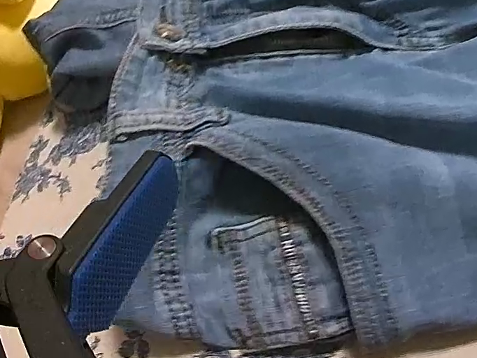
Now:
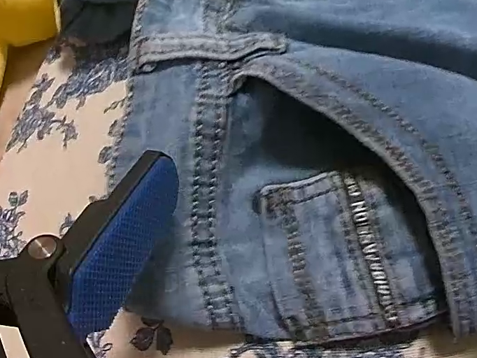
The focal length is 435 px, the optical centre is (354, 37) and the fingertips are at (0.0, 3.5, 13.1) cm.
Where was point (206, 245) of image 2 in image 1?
[170, 274]
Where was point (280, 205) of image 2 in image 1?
[228, 243]
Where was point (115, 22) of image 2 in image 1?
[97, 92]
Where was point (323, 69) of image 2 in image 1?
[256, 137]
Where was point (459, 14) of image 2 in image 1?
[383, 78]
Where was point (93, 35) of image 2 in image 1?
[79, 103]
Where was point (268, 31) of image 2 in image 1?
[215, 104]
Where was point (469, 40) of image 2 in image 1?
[382, 105]
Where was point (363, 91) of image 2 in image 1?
[288, 153]
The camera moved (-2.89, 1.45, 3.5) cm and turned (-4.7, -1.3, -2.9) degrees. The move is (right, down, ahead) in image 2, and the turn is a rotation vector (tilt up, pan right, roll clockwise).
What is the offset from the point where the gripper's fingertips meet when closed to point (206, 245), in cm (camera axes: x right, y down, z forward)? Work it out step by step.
Match in image 1: (170, 274)
Lens distortion: too large to triangulate
Depth by eye ≈ 12.0 cm
Right of the camera ≈ -4.7 cm
Down from the camera ≈ 6.6 cm
From the fingertips = (right, down, depth) - fingertips = (-4.7, 6.6, 12.0) - (0.0, 3.5, 13.1) = (-4.7, 3.1, -1.1) cm
Is that point where the fingertips would close? no
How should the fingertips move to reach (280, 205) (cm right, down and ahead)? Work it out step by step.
Match in image 1: (228, 243)
Lens distortion: too large to triangulate
Depth by eye ≈ 13.6 cm
Right of the camera ≈ -2.5 cm
Down from the camera ≈ 5.6 cm
From the fingertips = (right, down, depth) - fingertips = (-2.5, 5.6, 13.6) - (0.0, 3.5, 13.1) = (-2.5, 2.1, 0.5) cm
Is that point where the fingertips would close? no
